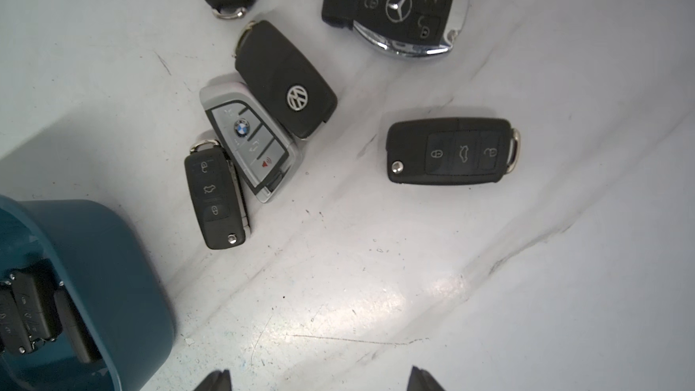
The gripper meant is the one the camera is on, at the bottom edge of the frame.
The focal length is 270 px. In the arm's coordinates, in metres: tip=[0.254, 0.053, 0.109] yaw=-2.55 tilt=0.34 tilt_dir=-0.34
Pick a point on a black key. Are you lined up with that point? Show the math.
Black key: at (211, 173)
Where the gripper would land: (350, 284)
Error right in the picture ≈ -0.089 m
Error up in the picture ≈ 0.070 m
Picture right, in the arm's axes = (cos(yaw), sin(yaw)) = (cos(-2.55), sin(-2.55)) = (-0.830, -0.558)
Picture up, in the arm's axes = (-sin(yaw), cos(yaw)) = (0.558, -0.830)
Move = error right × picture right + error up × picture up = -0.089 × (-0.830, -0.558) + 0.070 × (0.558, -0.830) = (0.113, -0.008) m
New position = tip + move = (0.254, 0.053) + (0.113, -0.008) = (0.367, 0.045) m
Length of the move = √(0.113² + (-0.008)²) = 0.113 m
Lined up (within 0.02 m)? 0.113 ≥ 0.02, so no
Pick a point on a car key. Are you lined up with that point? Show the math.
Car key: at (451, 151)
Where the gripper would land: (350, 284)
Error right in the picture ≈ 0.054 m
Error up in the picture ≈ 0.082 m
Picture right, in the arm's axes = (cos(yaw), sin(yaw)) = (cos(-2.55), sin(-2.55)) = (-0.830, -0.558)
Picture up, in the arm's axes = (-sin(yaw), cos(yaw)) = (0.558, -0.830)
Move = error right × picture right + error up × picture up = 0.054 × (-0.830, -0.558) + 0.082 × (0.558, -0.830) = (0.001, -0.098) m
New position = tip + move = (0.254, 0.053) + (0.001, -0.098) = (0.255, -0.045) m
Length of the move = √(0.001² + (-0.098)²) = 0.098 m
Lined up (within 0.02 m)? 0.098 ≥ 0.02, so no
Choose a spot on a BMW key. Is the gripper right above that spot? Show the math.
BMW key: at (262, 147)
Where the gripper would land: (350, 284)
Error right in the picture ≈ -0.055 m
Error up in the picture ≈ 0.085 m
Picture right, in the arm's axes = (cos(yaw), sin(yaw)) = (cos(-2.55), sin(-2.55)) = (-0.830, -0.558)
Picture up, in the arm's axes = (-sin(yaw), cos(yaw)) = (0.558, -0.830)
Move = error right × picture right + error up × picture up = -0.055 × (-0.830, -0.558) + 0.085 × (0.558, -0.830) = (0.093, -0.040) m
New position = tip + move = (0.254, 0.053) + (0.093, -0.040) = (0.347, 0.013) m
Length of the move = √(0.093² + (-0.040)²) = 0.101 m
Lined up (within 0.02 m)? 0.101 ≥ 0.02, so no
